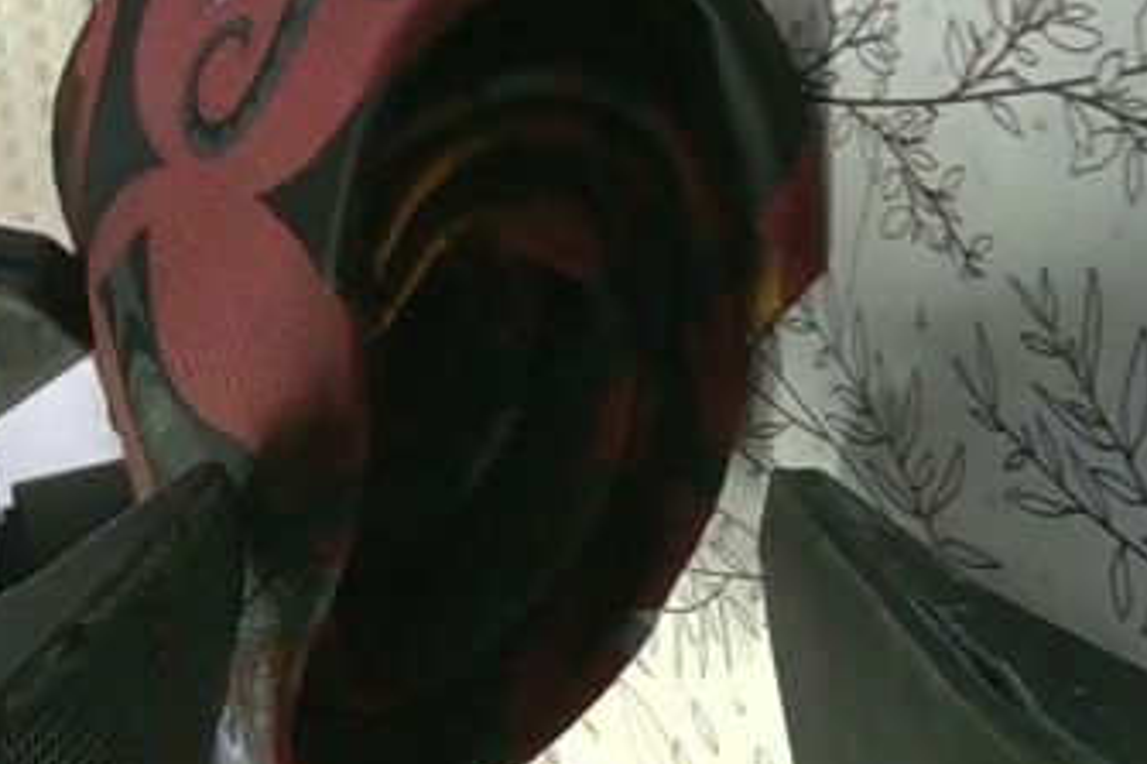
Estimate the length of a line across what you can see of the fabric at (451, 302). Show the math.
Actual size: about 7.9 cm
Edge pixels: (117, 414), (819, 180)
Size in the image = sqrt((819 - 117)^2 + (414 - 180)^2) = 740 px
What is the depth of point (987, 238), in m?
0.127
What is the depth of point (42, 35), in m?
0.584
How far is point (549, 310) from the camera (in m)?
0.167
